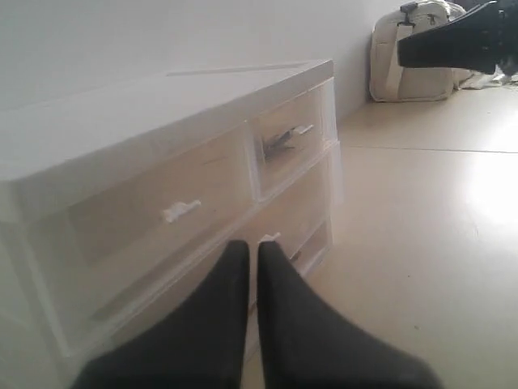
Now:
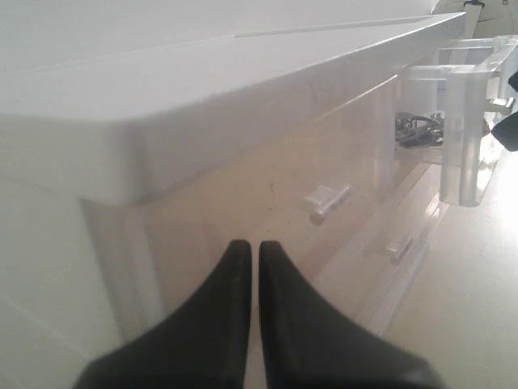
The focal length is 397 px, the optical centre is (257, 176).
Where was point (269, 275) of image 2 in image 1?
on the gripper
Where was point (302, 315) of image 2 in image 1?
on the gripper
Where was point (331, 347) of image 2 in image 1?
on the gripper
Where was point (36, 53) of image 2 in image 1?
out of view
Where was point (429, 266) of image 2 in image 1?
[328, 259]
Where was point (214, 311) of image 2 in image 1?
on the gripper
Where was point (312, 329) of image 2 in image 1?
on the gripper
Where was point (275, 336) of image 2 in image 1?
on the gripper
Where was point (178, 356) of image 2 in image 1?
on the gripper
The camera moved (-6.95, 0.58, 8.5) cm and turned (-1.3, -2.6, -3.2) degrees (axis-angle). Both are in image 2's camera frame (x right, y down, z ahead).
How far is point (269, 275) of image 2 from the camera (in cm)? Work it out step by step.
Match in image 1: it moves with the camera, so can't triangulate
Depth by eye ≈ 9.2 cm
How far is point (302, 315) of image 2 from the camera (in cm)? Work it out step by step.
Match in image 1: it moves with the camera, so can't triangulate
Depth by eye ≈ 7.4 cm
